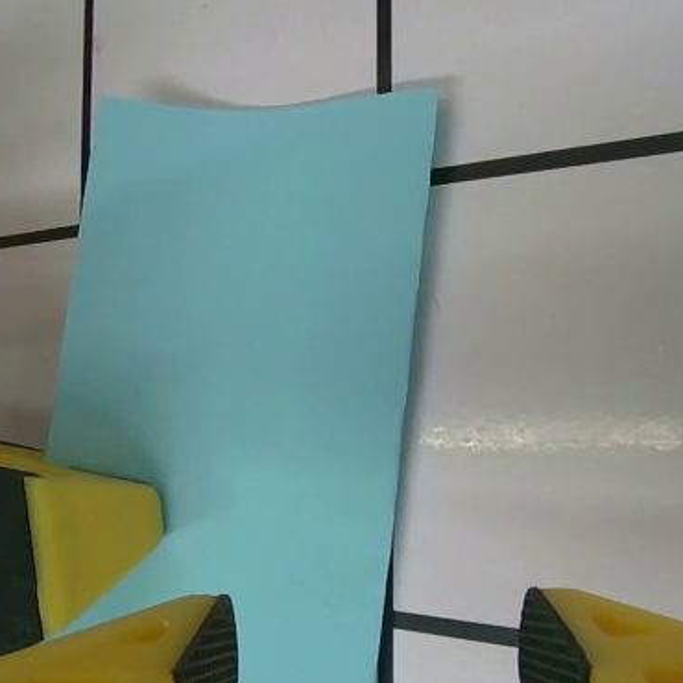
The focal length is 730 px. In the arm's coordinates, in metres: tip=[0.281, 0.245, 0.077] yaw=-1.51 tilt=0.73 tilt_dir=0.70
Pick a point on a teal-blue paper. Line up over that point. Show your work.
Teal-blue paper: at (239, 333)
Going straight down, the gripper lands at: (530, 550)
Offset right in the picture ≈ -0.073 m
Offset up in the picture ≈ 0.052 m
Picture right, in the arm's axes = (cos(yaw), sin(yaw)) = (cos(-1.51), sin(-1.51)) = (0.061, -0.998)
Picture up, in the arm's axes = (-sin(yaw), cos(yaw)) = (0.998, 0.061)
Move = offset right * picture right + offset up * picture up = -0.073 * (0.061, -0.998) + 0.052 * (0.998, 0.061) = (0.047, 0.076) m
Target = tip + move = (0.281, 0.245) + (0.047, 0.076) = (0.328, 0.321) m
Distance to move = sqrt(0.047^2 + 0.076^2) = 0.089 m
Lined up already (within 0.02 m)? 0.089 >= 0.02, so no
